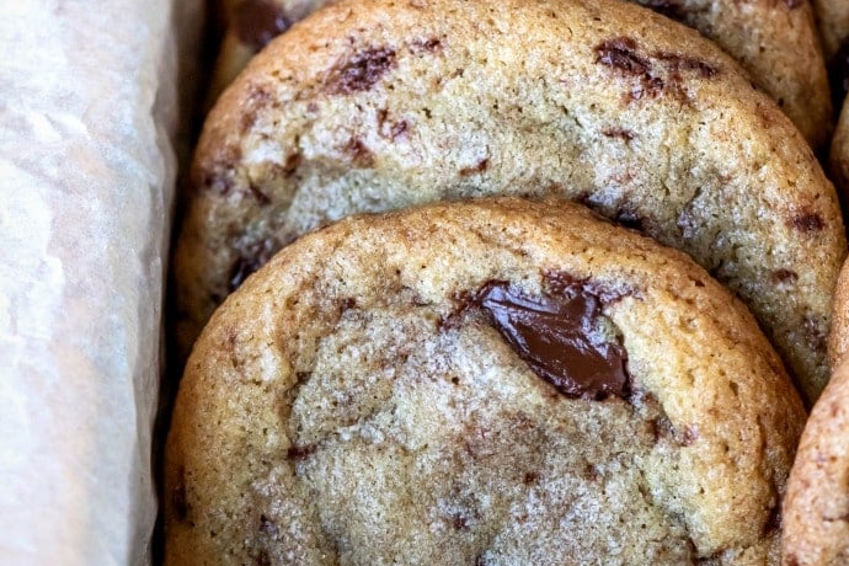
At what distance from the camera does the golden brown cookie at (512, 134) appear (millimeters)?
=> Approximately 322 mm.
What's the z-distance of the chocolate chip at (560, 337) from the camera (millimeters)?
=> It's about 305 mm away.
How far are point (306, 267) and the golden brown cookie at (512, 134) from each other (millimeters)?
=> About 32 mm, straight-line.
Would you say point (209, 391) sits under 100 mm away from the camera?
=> no
